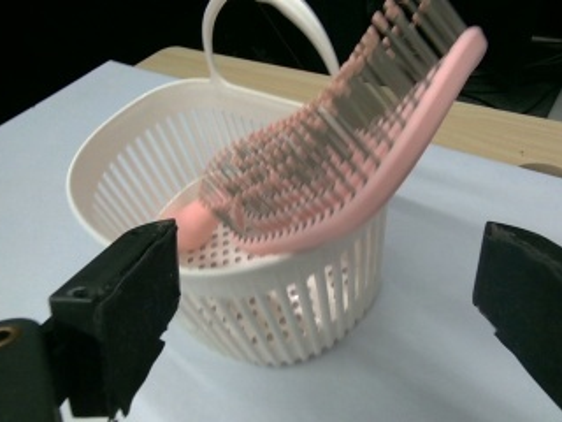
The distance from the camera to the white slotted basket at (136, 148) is 233 millimetres.
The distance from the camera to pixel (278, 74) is 435 millimetres.
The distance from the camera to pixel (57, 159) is 388 millimetres.
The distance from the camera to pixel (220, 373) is 209 millimetres.
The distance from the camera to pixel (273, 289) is 145 millimetres.
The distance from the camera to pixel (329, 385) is 194 millimetres.
